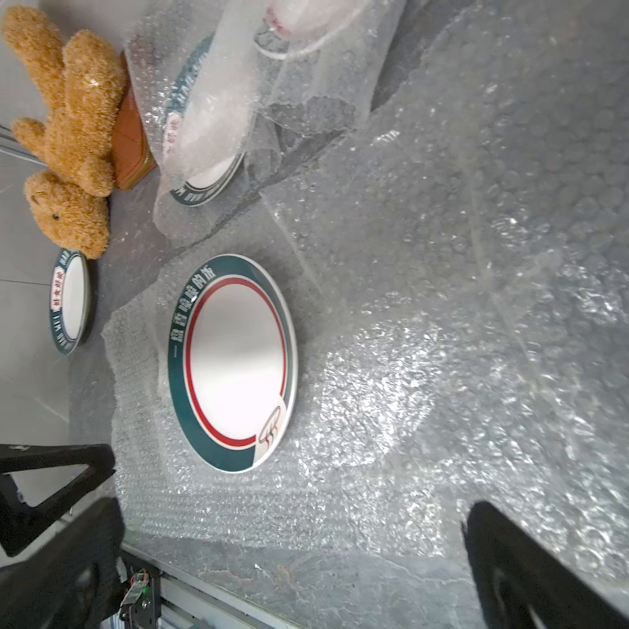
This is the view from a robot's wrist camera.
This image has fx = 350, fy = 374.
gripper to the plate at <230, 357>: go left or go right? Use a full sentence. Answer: To reach the plate at <230, 357>, the hand has to go left.
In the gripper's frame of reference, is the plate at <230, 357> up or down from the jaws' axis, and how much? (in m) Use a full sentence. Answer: The up/down offset of the plate at <230, 357> from the tool axis, in gripper coordinates, is 0.118 m down.
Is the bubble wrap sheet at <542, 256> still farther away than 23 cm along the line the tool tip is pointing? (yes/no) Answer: No
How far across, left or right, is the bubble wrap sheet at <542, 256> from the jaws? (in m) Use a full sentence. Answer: The TCP must translate sideways to align with the bubble wrap sheet at <542, 256>, by 0.137 m right.
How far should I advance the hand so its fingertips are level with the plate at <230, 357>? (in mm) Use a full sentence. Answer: The along-axis distance from the fingertips to the plate at <230, 357> works out to 255 mm.
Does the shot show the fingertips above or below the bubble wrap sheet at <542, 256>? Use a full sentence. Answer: In the shot, the fingertips are below the bubble wrap sheet at <542, 256>.
